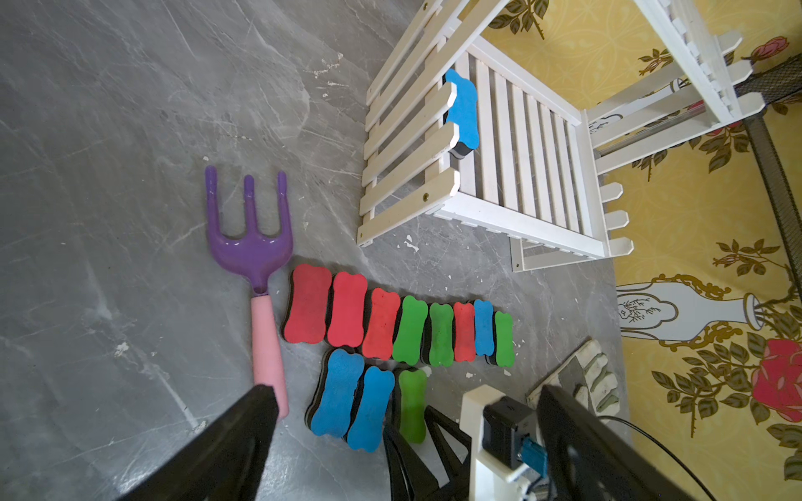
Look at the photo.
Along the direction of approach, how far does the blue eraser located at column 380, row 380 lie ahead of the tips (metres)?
0.144 metres
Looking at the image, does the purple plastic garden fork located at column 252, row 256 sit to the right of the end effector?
No
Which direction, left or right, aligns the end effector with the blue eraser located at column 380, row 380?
Left
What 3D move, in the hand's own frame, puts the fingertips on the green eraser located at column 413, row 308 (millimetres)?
Right: 14 millimetres; down: 133 millimetres; forward: 208 millimetres
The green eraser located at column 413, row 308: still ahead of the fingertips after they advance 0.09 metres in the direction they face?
Yes
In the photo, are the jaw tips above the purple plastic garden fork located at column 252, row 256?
No
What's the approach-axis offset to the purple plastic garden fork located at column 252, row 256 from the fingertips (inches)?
6.7 inches
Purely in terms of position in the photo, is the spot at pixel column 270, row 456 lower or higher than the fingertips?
Lower
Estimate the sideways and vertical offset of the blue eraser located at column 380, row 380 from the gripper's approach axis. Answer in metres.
Left: 0.023 metres; down: 0.171 metres
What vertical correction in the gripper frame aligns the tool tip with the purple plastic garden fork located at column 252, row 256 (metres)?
Down: 0.043 metres
